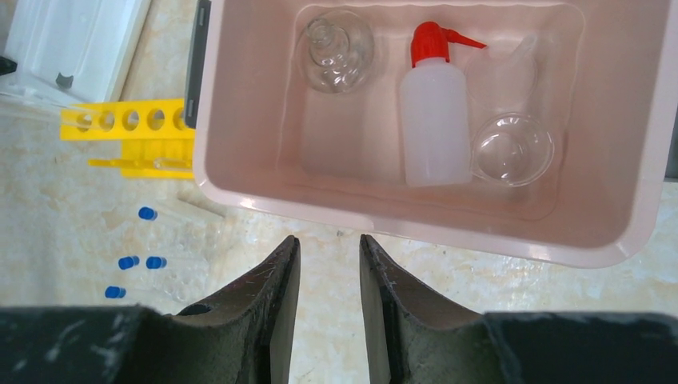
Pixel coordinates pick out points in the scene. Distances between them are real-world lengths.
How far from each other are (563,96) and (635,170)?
5.24 inches

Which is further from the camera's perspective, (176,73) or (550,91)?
(176,73)

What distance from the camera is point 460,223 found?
226mm

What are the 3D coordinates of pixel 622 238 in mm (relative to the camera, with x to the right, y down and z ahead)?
(148, 23, 178)

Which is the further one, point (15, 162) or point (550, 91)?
point (15, 162)

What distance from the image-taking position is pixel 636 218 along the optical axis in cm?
17.7

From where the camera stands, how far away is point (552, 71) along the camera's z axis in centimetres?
30.6

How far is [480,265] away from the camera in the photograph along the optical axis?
13.32 inches

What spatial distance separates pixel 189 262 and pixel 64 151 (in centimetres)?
26.2

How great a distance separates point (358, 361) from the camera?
0.374 meters

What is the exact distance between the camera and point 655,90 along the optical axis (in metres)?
0.175

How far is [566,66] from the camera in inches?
11.37

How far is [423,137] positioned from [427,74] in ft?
0.180

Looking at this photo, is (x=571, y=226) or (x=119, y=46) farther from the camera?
(x=119, y=46)

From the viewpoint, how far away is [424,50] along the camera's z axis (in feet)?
1.004

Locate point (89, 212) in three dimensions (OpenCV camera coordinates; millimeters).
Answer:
(-352, 25, 482)

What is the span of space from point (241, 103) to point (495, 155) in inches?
9.28
